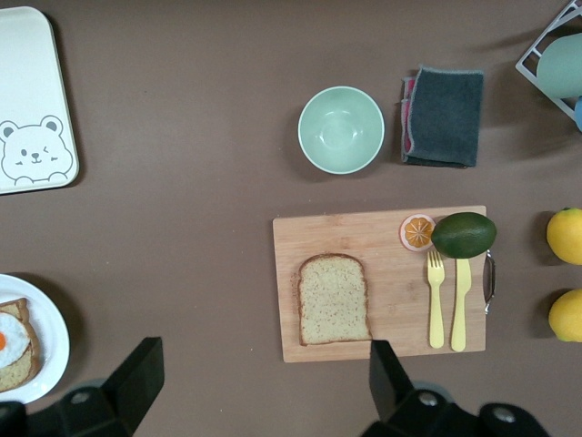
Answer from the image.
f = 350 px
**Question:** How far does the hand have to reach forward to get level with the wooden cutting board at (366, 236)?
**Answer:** The remaining forward travel before the fingers are even with the wooden cutting board at (366, 236) is 38.3 centimeters.

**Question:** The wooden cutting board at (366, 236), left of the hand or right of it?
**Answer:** From the hand's current position, the wooden cutting board at (366, 236) is to the right.

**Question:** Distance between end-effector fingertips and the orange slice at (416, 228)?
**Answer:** The orange slice at (416, 228) is located 42.7 centimeters from the end effector's fingertips.

